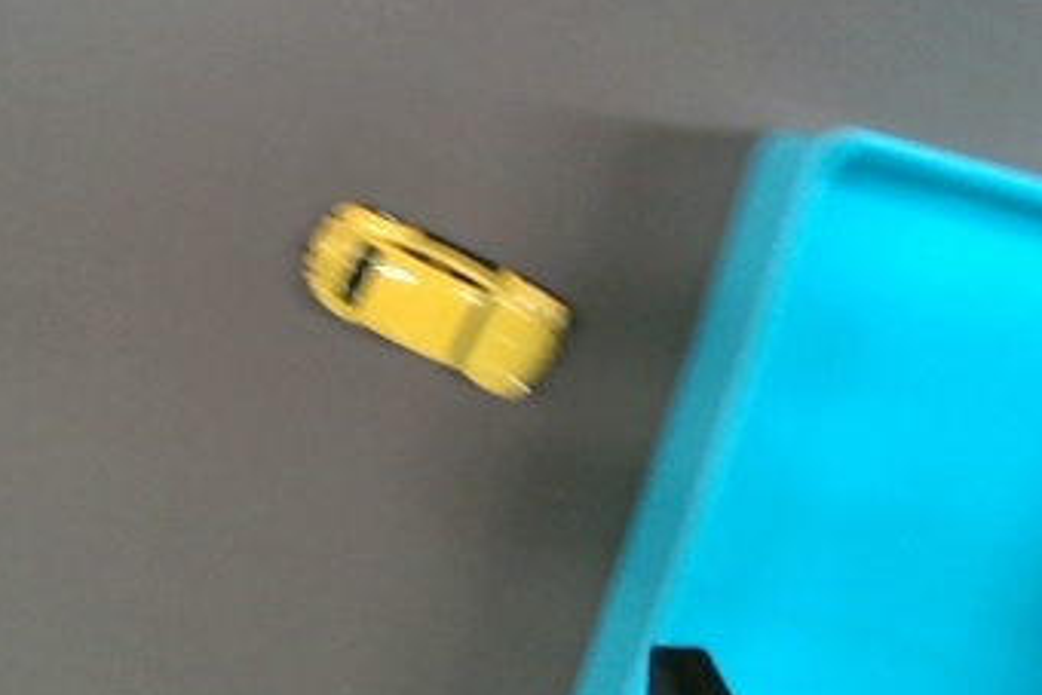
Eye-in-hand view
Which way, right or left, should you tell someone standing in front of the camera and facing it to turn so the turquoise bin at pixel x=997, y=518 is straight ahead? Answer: left
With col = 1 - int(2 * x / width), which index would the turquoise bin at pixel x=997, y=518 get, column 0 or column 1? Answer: column 0
